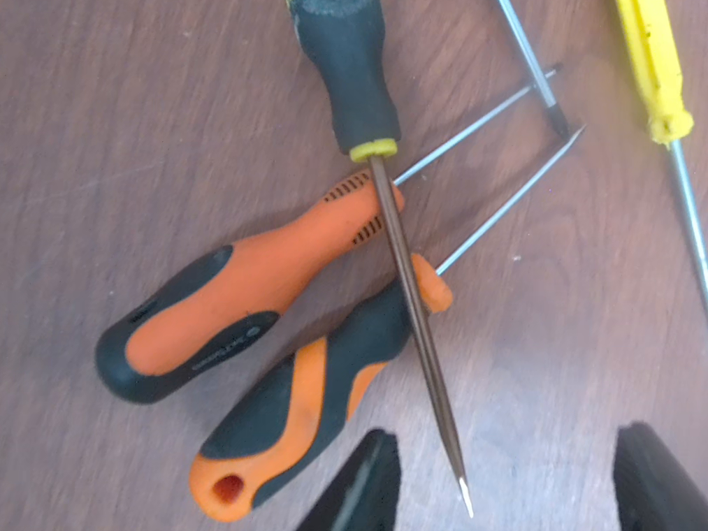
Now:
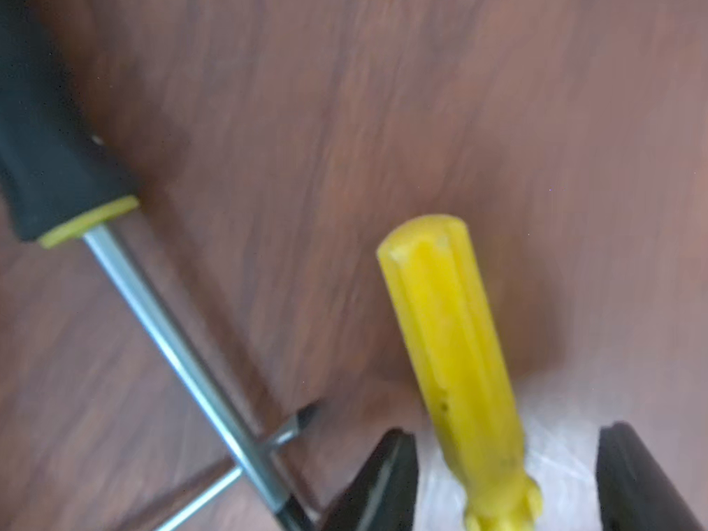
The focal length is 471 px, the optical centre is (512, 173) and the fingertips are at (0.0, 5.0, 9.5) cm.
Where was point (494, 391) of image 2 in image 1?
[668, 38]
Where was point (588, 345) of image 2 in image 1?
[700, 51]
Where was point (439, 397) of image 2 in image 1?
[644, 29]
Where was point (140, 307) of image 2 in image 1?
out of view
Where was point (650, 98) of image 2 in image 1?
out of view
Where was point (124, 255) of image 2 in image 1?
out of view
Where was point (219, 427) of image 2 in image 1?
[525, 55]
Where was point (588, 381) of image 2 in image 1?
[702, 74]
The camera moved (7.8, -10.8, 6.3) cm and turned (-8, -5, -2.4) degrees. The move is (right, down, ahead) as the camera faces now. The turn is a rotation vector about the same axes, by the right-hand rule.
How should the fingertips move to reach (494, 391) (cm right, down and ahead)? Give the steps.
Same point in image 1: (668, 38)
Lens distortion: small
Corrected for the turn = (668, 38) rotated by (8, 5, 2.4) degrees = (732, -35)
Parallax in y = -35 − 391 = -426 px
Pixels from centre = -35 − 173 = -208 px
Depth = (focal length × move down − pixels from centre × move ahead) / parallax = (471 × (-10.8) − (-208) × 6.3) / (-426) = (-5086.8 − (-1310.4)) / (-426) = -3776.4 / (-426) = 8.9 cm
Right of the camera ≈ -0.3 cm
Down from the camera ≈ 3.9 cm
From the fingertips = (right, down, depth) − fingertips = (-0.3, 3.9, 8.9) − (0.0, 5.0, 9.5) = (-0.3, -1.1, -0.6) cm
Between the fingers? maybe
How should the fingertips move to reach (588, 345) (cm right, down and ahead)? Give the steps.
Same point in image 1: (700, 51)
Lens distortion: small
Corrected for the turn = (700, 51) rotated by (8, 5, 2.4) degrees = (767, -19)
Parallax in y = -19 − 345 = -364 px
Pixels from centre = -19 − 173 = -192 px
Depth = (focal length × move down − pixels from centre × move ahead) / parallax = (471 × (-10.8) − (-192) × 6.3) / (-364) = (-5086.8 − (-1209.6)) / (-364) = -3877.2 / (-364) = 10.7 cm
Right of the camera ≈ 1.7 cm
Down from the camera ≈ 3.7 cm
From the fingertips = (right, down, depth) − fingertips = (1.7, 3.7, 10.7) − (0.0, 5.0, 9.5) = (1.7, -1.3, 1.2) cm
Between the fingers? no
